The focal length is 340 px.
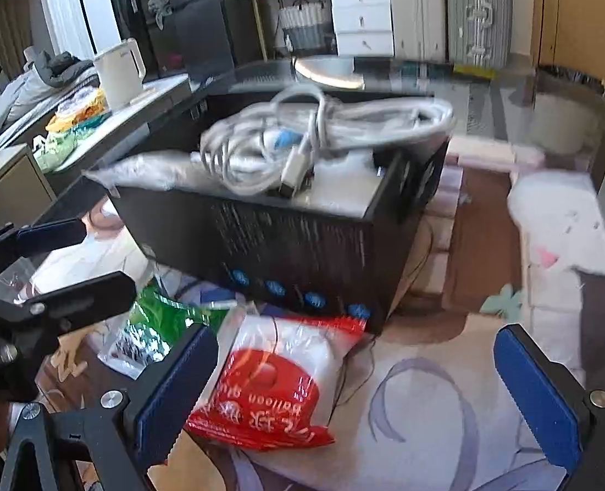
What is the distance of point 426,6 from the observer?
1.362m

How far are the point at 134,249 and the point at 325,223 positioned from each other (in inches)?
7.50

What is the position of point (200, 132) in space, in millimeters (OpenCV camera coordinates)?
(-83, -87, 248)

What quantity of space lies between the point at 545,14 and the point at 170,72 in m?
2.905

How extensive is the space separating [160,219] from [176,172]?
0.027m

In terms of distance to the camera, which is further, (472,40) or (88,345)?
(472,40)

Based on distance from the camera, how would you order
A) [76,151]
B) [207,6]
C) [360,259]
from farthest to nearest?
[207,6] → [76,151] → [360,259]

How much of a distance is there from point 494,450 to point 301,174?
0.497 ft

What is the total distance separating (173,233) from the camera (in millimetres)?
173

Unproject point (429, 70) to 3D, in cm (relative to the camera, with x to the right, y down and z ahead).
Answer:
(20.1, -28.9, 47.1)

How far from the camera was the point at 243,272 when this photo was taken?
0.543ft

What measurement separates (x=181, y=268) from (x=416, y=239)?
14.8 cm

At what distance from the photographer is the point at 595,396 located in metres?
0.052

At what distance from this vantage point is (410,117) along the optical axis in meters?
0.137

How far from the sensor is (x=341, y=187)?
16.6 centimetres

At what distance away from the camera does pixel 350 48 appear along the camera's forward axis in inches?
69.19

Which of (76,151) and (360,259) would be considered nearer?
(360,259)

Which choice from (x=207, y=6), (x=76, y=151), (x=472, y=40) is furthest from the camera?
(x=207, y=6)

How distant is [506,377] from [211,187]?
0.157m

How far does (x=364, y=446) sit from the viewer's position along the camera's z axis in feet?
0.392

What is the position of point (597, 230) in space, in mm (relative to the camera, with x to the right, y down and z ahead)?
(198, -9, 163)

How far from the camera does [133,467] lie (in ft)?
0.159

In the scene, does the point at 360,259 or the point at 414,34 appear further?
the point at 414,34
